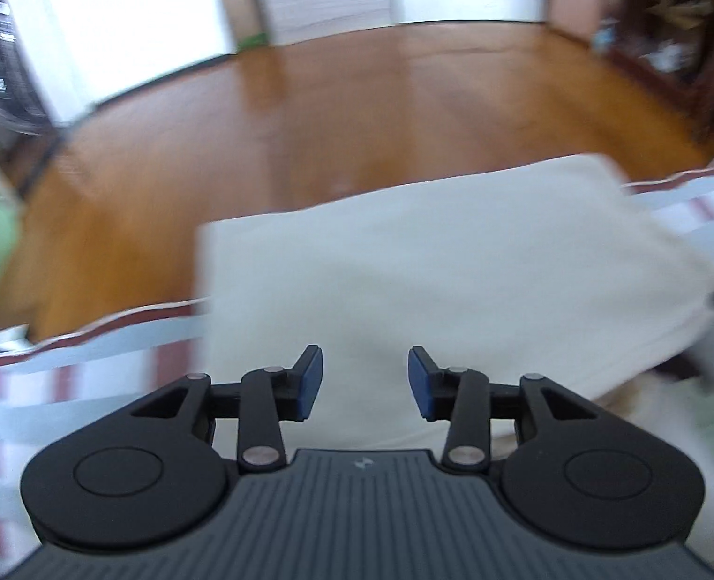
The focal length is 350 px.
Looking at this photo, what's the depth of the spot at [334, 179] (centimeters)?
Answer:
Depth: 47.4 centimeters.
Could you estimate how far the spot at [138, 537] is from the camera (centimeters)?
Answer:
About 3.9 centimeters from the camera.
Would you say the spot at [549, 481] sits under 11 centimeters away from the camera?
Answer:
Yes
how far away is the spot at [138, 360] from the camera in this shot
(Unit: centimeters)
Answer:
The depth is 34.6 centimeters.
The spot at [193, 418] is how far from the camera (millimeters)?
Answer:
Its depth is about 74 millimeters.
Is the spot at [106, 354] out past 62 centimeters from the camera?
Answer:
No
